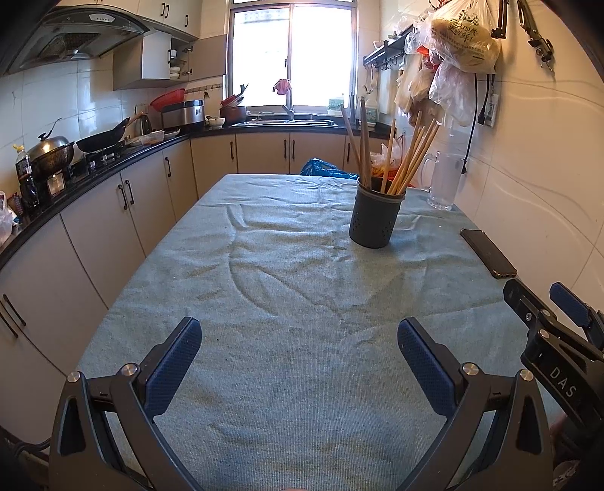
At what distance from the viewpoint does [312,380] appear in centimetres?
19.4

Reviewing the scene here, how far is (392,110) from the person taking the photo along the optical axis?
4.306 feet

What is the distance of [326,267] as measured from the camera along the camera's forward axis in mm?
333

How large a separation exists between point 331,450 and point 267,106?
2.22 m

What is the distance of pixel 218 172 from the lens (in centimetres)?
154.2

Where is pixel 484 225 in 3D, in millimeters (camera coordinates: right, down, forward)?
(595, -84, 573)

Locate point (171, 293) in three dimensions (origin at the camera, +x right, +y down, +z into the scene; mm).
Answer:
(-171, 55, 270)

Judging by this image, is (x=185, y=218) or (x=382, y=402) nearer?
(x=382, y=402)

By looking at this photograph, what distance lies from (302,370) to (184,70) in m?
2.40

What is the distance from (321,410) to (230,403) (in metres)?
0.08

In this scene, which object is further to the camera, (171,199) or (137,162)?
(171,199)

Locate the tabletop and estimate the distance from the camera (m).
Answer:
(287, 287), 0.296 m

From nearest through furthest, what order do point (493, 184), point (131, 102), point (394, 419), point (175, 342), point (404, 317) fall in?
point (175, 342) < point (394, 419) < point (404, 317) < point (493, 184) < point (131, 102)

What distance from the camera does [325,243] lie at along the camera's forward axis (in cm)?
38.0

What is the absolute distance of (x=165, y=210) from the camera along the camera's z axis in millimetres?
1237

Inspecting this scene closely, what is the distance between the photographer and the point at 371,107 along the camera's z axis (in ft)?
5.08

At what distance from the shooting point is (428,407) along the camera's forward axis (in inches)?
6.34

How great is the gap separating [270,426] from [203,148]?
168.6cm
